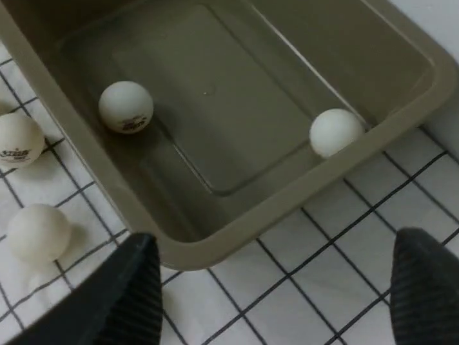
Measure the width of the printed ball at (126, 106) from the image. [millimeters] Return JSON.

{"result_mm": 40}

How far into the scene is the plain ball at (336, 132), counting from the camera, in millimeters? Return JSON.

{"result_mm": 410}

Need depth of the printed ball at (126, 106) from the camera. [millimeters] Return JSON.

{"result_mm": 430}

